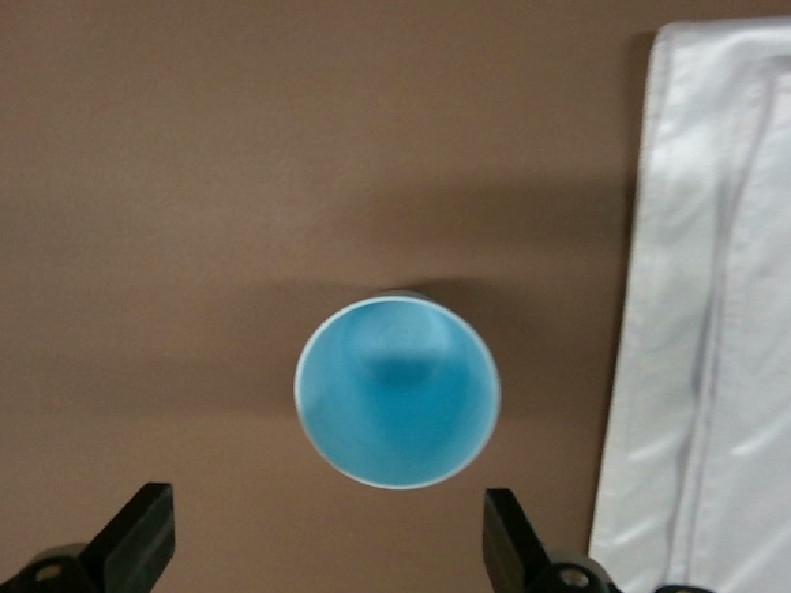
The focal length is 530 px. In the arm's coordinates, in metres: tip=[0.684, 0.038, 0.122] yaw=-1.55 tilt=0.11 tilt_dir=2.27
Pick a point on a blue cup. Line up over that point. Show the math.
Blue cup: pixel (396, 378)
Where the gripper would land: (352, 432)
Offset right in the image ~ 0.017 m
Offset up in the image ~ 0.008 m
Image right, in the arm's axes = (cos(yaw), sin(yaw)) = (cos(-1.55), sin(-1.55)) = (0.021, -1.000)
Image up, in the arm's axes = (-sin(yaw), cos(yaw)) = (1.000, 0.021)
Move = offset right * image right + offset up * image up = 0.017 * (0.021, -1.000) + 0.008 * (1.000, 0.021) = (0.008, -0.017) m
New position = tip + move = (0.684, 0.038) + (0.008, -0.017) = (0.692, 0.021) m
Distance to move = sqrt(0.008**2 + (-0.017)**2) = 0.019 m
Lined up before the move (within 0.02 m)? 0.019 < 0.02, so yes
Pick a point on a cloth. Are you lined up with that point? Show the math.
Cloth: pixel (696, 490)
Where the gripper would land: (352, 432)
Offset right in the image ~ 0.175 m
Offset up in the image ~ -0.053 m
Image right, in the arm's axes = (cos(yaw), sin(yaw)) = (cos(-1.55), sin(-1.55)) = (0.021, -1.000)
Image up, in the arm's axes = (-sin(yaw), cos(yaw)) = (1.000, 0.021)
Move = offset right * image right + offset up * image up = 0.175 * (0.021, -1.000) + (-0.053) * (1.000, 0.021) = (-0.049, -0.176) m
New position = tip + move = (0.684, 0.038) + (-0.049, -0.176) = (0.635, -0.138) m
Distance to move = sqrt((-0.049)**2 + (-0.176)**2) = 0.183 m
Lined up (within 0.02 m)? 0.183 >= 0.02, so no
